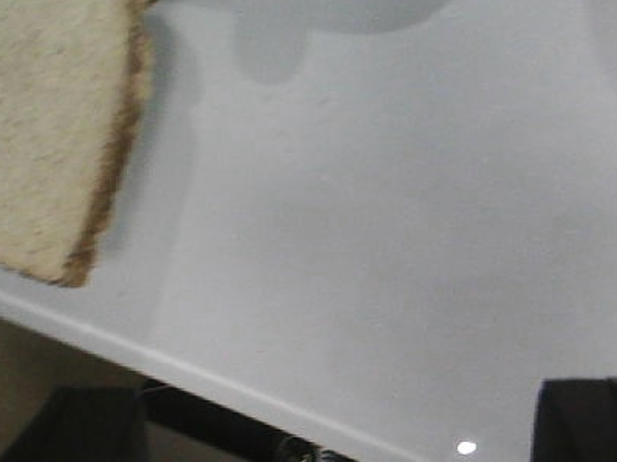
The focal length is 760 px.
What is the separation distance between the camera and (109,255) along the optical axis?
12.25 inches

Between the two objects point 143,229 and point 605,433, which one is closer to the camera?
point 605,433

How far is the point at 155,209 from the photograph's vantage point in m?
0.307

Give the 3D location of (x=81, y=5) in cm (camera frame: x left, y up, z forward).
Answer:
(8.3, 8.3, 28.3)

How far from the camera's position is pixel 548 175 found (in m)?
0.266

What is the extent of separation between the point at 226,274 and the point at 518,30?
0.464ft

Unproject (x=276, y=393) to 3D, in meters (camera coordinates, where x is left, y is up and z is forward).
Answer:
(0.012, -0.060, 0.284)

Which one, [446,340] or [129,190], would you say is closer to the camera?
[446,340]

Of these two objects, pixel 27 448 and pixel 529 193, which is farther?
pixel 529 193

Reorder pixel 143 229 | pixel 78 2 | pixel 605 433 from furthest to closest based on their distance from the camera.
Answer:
pixel 143 229 > pixel 78 2 > pixel 605 433

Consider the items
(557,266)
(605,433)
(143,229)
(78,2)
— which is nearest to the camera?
(605,433)

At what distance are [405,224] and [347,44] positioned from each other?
74 mm

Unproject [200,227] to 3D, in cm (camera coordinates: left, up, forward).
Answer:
(4.3, 0.1, 30.1)

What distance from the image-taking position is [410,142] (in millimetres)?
281

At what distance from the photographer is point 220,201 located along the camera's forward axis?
0.300m

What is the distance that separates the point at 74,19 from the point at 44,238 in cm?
8.2

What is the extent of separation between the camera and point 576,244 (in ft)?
0.854

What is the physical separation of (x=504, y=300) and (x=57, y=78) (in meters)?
0.181

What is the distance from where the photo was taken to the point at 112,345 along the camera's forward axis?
30.4 centimetres

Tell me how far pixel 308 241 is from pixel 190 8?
11.0 cm

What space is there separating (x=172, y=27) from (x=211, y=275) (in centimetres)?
10.4

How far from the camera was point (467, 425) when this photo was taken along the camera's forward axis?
26.3 cm

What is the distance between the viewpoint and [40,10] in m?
0.290
